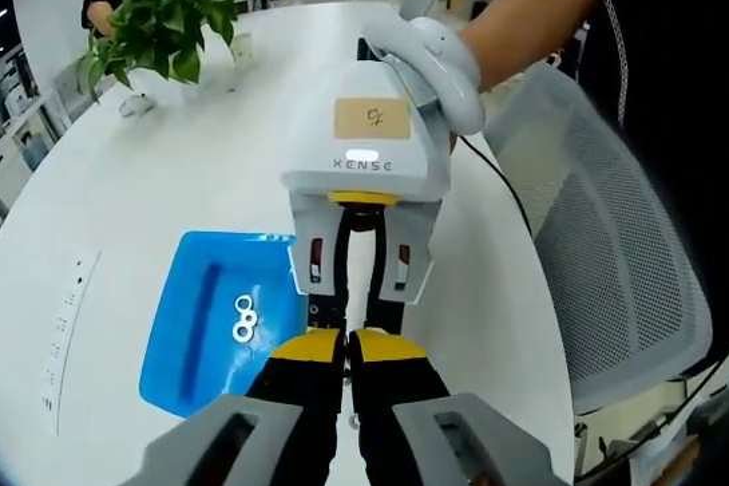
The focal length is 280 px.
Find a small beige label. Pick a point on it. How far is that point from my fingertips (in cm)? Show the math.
Where the fingertips would meet: at (354, 334), depth ≈ 11.6 cm
Small beige label: at (359, 117), depth ≈ 9.3 cm
Forward = object depth - fingertip depth = 9.3 - 11.6 = -2.3 cm
Right of the fingertips ≈ 0.1 cm
Down from the fingertips ≈ -8.7 cm
Total distance = √(forward² + right² + down²) = √((-2.3)² + 0.1² + (-8.7)²) = 9.0 cm
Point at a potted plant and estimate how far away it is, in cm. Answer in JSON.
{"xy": [157, 23], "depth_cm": 33.5}
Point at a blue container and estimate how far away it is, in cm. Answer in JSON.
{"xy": [230, 304], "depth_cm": 24.7}
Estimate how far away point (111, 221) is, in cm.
32.1
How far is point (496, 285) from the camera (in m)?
0.25
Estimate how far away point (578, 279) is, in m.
0.23
